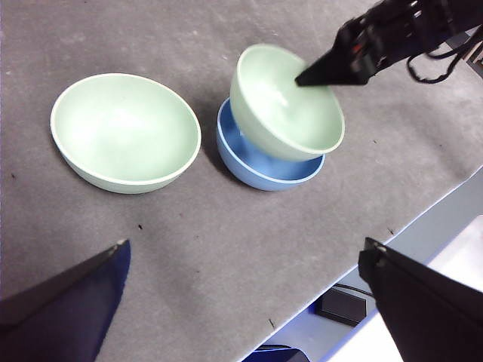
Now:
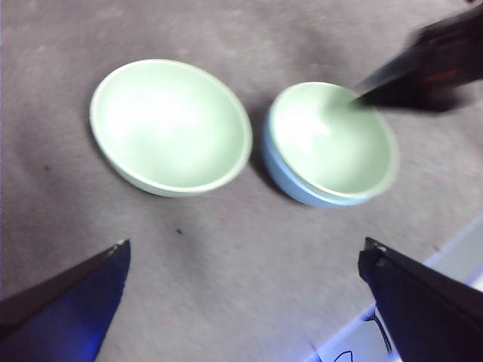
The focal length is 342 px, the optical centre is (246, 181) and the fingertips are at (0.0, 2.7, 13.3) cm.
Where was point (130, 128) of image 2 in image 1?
[92, 137]
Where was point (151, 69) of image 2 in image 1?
[105, 82]
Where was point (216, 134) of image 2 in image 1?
[171, 135]
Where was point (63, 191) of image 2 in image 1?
[29, 196]
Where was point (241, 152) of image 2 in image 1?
[194, 147]
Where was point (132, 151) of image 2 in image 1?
[94, 155]
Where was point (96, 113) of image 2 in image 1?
[56, 124]
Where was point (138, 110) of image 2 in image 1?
[98, 120]
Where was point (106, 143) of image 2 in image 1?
[66, 150]
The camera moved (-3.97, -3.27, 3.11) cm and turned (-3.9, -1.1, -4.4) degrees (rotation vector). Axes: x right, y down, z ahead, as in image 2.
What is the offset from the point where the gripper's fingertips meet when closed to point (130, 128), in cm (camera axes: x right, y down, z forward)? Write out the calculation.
Match in image 1: (92, 137)
Lens distortion: small
Without the rotation = (92, 137) rotated by (3.9, 1.1, 4.4) degrees = (103, 102)
Shift in x = 103 - 130 = -27 px
Pixels from centre = 103 - 246 = -143 px
Depth = (focal length * move right - pixels from centre * move ahead) / shift = (342 * (-3.97) - (-143) * 3.11) / (-27) = (-1357.74 - (-444.73)) / (-27) = -913.01 / (-27) = 33.8 cm
Right of the camera = (x - centre x) * depth / focal length = (130 - 246) * 33.8 / 342 = -11.5 cm
Down from the camera = (y - centre y) * depth / focal length = (128 - 181) * 33.8 / 342 = -5.2 cm
From the fingertips = (right, down, depth) - fingertips = (-11.5, -5.2, 33.8) - (0.0, 2.7, 13.3) = (-11.5, -7.9, 20.5) cm
Between the fingers? no
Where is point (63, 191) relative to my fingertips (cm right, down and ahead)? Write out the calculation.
Match in image 1: (29, 196)
Lens distortion: small
Without the rotation = (29, 196) rotated by (3.9, 1.1, 4.4) degrees = (38, 156)
Shift in y = 156 - 191 = -35 px
Pixels from centre = 156 - 181 = -25 px
Depth = (focal length * move down - pixels from centre * move ahead) / shift = (342 * (-3.27) - (-25) * 3.11) / (-35) = (-1118.34 - (-77.75)) / (-35) = -1040.59 / (-35) = 29.7 cm
Right of the camera = (x - centre x) * depth / focal length = (63 - 246) * 29.7 / 342 = -15.9 cm
Down from the camera = (y - centre y) * depth / focal length = (191 - 181) * 29.7 / 342 = 0.9 cm
From the fingertips = (right, down, depth) - fingertips = (-15.9, 0.9, 29.7) - (0.0, 2.7, 13.3) = (-15.9, -1.8, 16.4) cm
Between the fingers? no
